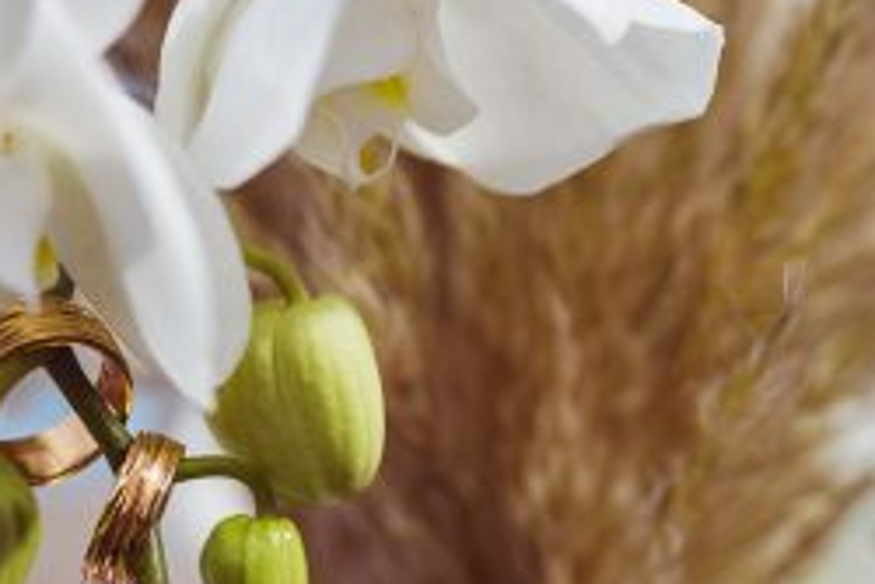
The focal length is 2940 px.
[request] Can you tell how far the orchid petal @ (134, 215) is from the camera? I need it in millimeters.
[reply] The orchid petal @ (134, 215) sits about 279mm away.
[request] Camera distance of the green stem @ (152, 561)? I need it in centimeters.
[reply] 30.7cm, roughly.
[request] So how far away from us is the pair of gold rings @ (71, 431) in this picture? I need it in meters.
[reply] Approximately 0.316m.
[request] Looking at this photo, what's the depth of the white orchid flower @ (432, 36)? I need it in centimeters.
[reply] Estimated at 31.8cm.
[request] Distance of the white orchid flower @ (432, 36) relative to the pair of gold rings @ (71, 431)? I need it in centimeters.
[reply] It's about 5.8cm.
